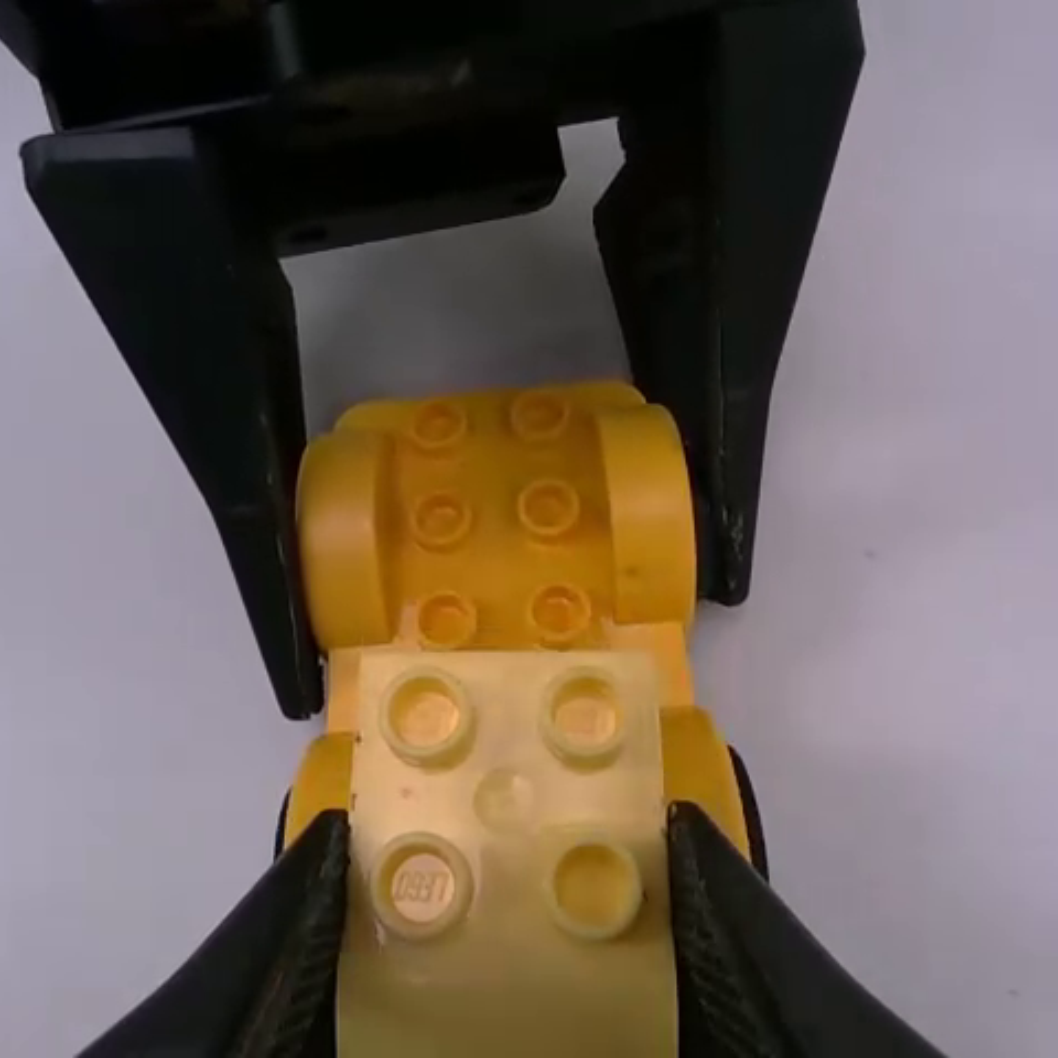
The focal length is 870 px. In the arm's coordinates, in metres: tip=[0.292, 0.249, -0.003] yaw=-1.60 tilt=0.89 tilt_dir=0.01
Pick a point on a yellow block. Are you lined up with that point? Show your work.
Yellow block: pixel (505, 827)
Spot straight below the gripper: (513, 856)
Gap right in the picture ≈ 0.000 m
Gap up in the picture ≈ 0.002 m
Picture right, in the arm's axes = (cos(yaw), sin(yaw)) = (cos(-1.60), sin(-1.60)) = (-0.029, -1.000)
Picture up, in the arm's axes = (-sin(yaw), cos(yaw)) = (1.000, -0.029)
Move = gap right × picture right + gap up × picture up = 0.000 × (-0.029, -1.000) + 0.002 × (1.000, -0.029) = (0.002, 0.000) m
Target = tip + move = (0.292, 0.249) + (0.002, 0.000) = (0.294, 0.249) m
Distance to move = √(0.002² + 0.000²) = 0.002 m
Lined up (within 0.02 m)? 0.002 < 0.02, so yes
